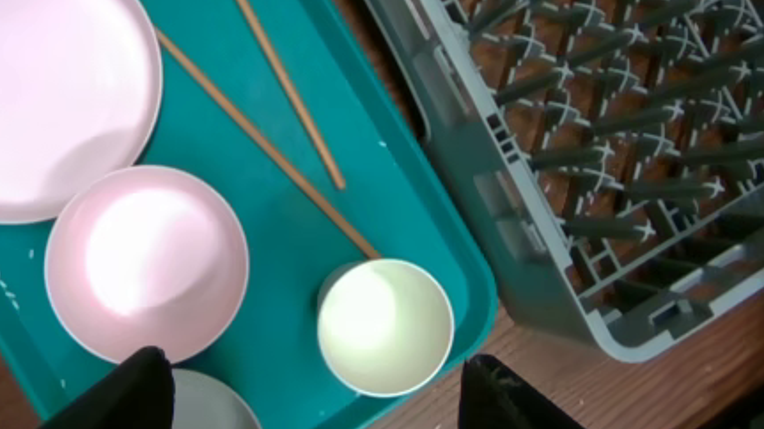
is the grey dish rack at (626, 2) on the gripper's right side
Yes or no?
=> yes
Which direction and how far sideways to align the fingertips with the pink plate at (11, 66)?
=> left 20.6 cm
Would the gripper still be short of the grey dish rack after advancing 20 cm in the direction it points? Yes or no?
=> yes
Relative to where the hand is now, is the white cup at (385, 319) left or right?
=> right
Distance the end effector must still advance to come level with the pink bowl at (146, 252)?
=> 25.1 cm
